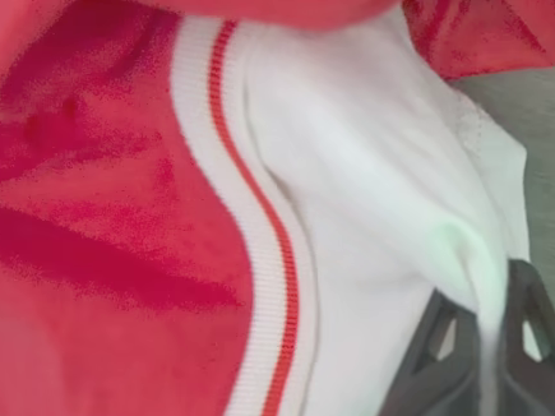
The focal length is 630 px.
- How far into the scene is the point at (x=338, y=73), counting from the camera?
Options: 19 cm | 34 cm | 61 cm | 10 cm
- 10 cm
- What is the depth value of the point at (x=232, y=95)?
Options: 11 cm | 24 cm | 49 cm
- 11 cm
- Is the point at (x=448, y=52) farther from the camera than the point at (x=361, y=72)?
Options: Yes | No
- Yes
